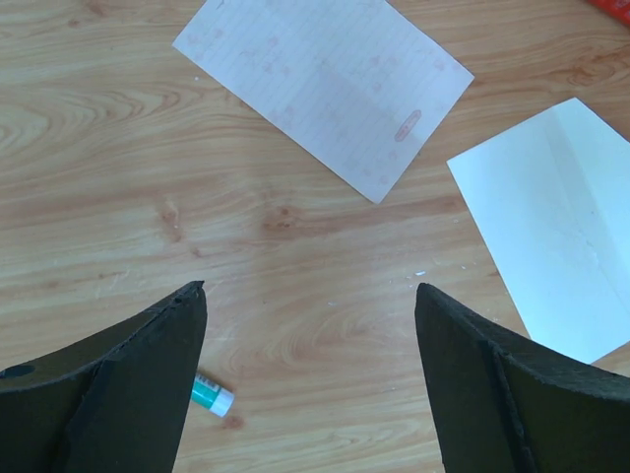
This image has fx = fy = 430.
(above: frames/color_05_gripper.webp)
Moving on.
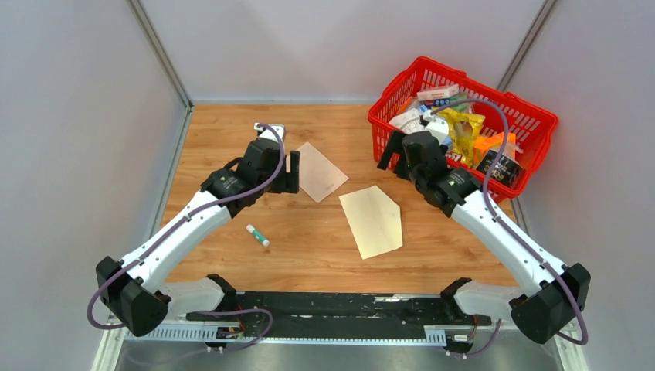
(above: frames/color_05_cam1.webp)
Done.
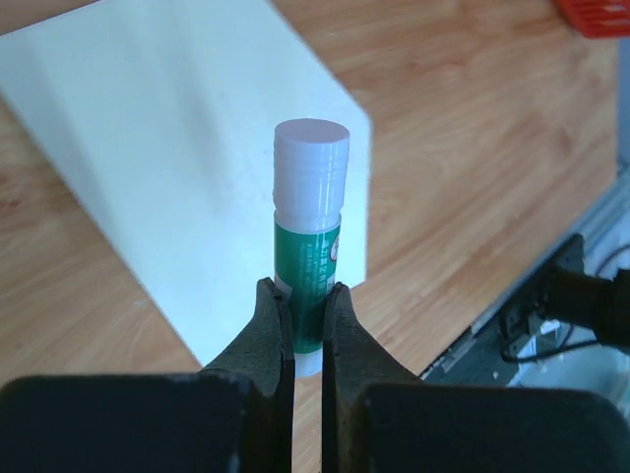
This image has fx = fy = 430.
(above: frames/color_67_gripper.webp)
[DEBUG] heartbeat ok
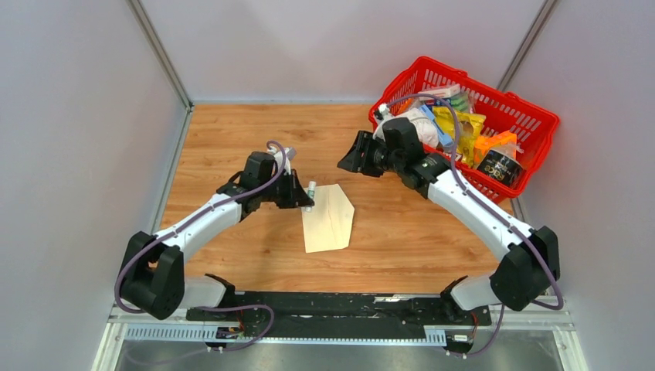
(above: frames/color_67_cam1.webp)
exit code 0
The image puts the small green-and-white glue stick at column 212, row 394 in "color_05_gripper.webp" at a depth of 33 cm.
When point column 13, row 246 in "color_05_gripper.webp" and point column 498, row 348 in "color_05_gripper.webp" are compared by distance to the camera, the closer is point column 498, row 348 in "color_05_gripper.webp".
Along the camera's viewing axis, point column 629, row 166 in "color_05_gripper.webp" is 37 cm out.
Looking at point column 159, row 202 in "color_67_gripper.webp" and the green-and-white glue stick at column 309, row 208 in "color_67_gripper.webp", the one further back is point column 159, row 202 in "color_67_gripper.webp".
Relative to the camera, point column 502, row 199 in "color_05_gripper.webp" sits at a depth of 37 cm.
